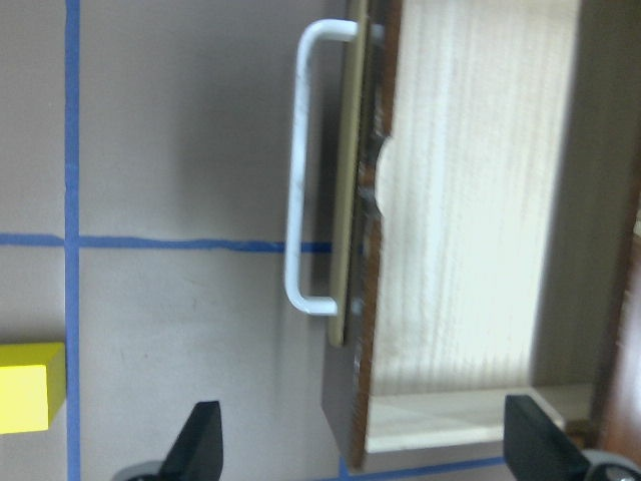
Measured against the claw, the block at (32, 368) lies left.
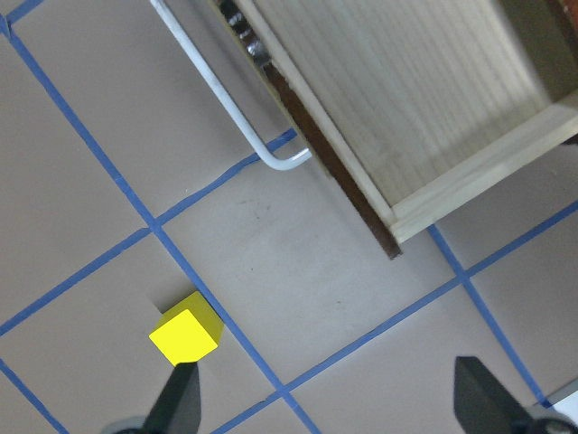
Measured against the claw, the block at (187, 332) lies left.
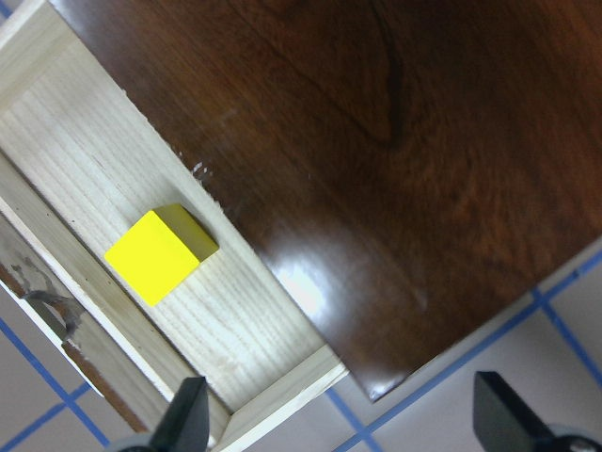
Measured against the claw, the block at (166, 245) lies left.
